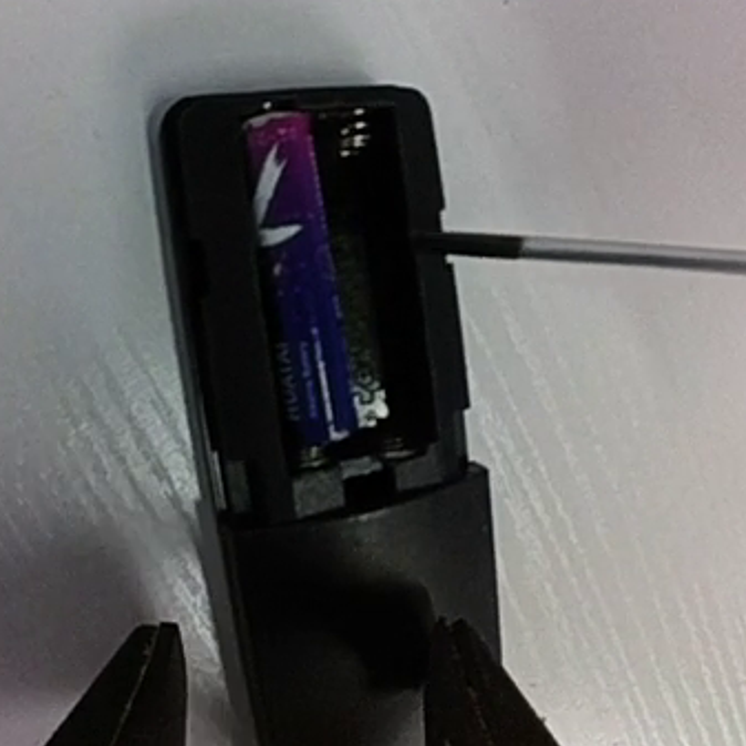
**Question:** What is the depth gap between the gripper fingertips and the purple battery, along the approach direction only? Round it.
**Answer:** Approx. 2 cm.

**Question:** For alignment with the purple battery, how should the TCP move across and up or down in its own frame? Round it.
**Answer:** Move 0 cm left and 5 cm up to align with the purple battery.

**Question:** What vertical jog, in the gripper frame, puts the fingertips in line with the black remote? Round it.
**Answer:** 1 cm up in the wrist view.

